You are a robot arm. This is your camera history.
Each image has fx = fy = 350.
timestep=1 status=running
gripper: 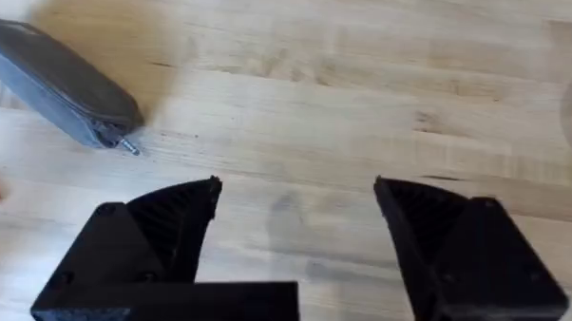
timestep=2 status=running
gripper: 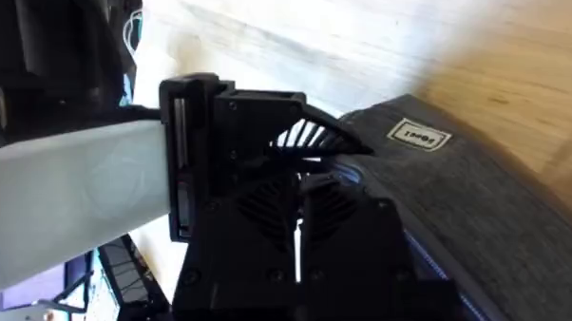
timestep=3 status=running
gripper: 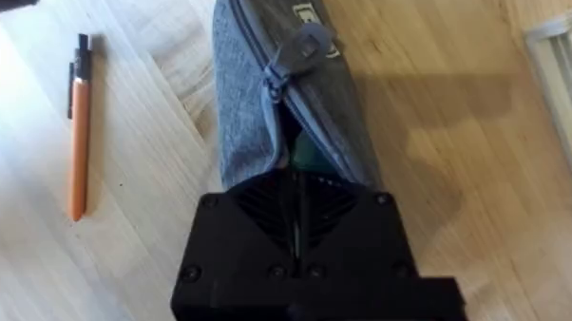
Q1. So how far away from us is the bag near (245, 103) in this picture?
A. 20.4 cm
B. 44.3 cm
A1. A

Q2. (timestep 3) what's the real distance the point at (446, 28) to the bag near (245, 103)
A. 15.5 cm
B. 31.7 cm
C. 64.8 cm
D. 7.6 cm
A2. A

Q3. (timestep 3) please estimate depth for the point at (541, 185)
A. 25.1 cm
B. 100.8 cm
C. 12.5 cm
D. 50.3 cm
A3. A

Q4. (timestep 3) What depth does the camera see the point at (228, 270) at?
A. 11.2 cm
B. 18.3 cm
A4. A

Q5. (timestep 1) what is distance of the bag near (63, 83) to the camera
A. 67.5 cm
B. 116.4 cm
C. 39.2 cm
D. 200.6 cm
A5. C

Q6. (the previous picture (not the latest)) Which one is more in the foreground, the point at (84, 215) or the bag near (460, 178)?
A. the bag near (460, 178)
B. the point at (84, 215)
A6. B

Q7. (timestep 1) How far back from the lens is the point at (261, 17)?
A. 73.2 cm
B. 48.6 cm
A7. B

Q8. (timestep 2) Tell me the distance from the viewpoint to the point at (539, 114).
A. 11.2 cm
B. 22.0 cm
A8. B

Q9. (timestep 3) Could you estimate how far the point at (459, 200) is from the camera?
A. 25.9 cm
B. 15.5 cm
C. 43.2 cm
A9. A

